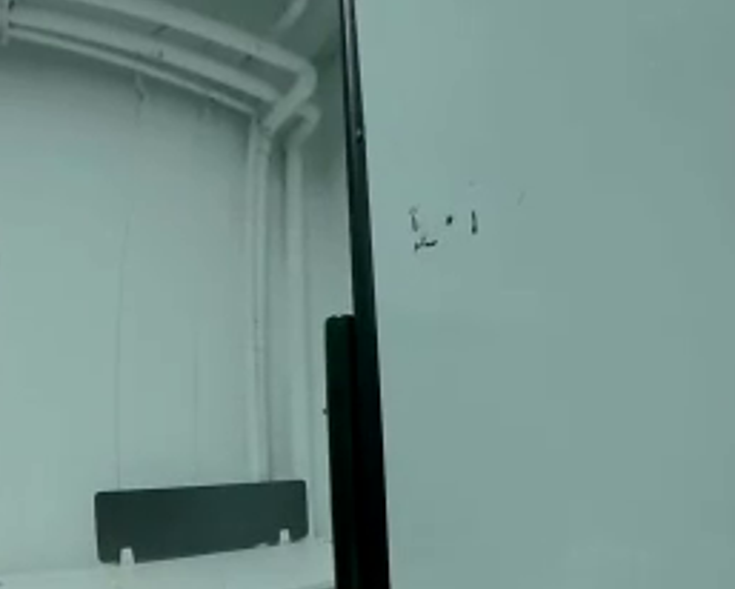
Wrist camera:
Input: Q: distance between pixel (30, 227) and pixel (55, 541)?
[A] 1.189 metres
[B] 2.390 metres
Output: A
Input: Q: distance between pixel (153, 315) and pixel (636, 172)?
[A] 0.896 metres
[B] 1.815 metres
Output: B
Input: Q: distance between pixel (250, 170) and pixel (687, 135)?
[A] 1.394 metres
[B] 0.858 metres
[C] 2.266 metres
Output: C
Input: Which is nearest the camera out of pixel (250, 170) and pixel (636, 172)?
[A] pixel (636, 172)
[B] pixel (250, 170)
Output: A
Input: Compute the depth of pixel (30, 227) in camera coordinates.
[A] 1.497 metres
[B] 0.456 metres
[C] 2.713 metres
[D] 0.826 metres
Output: A
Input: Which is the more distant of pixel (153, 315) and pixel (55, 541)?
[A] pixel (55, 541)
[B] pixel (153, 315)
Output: B
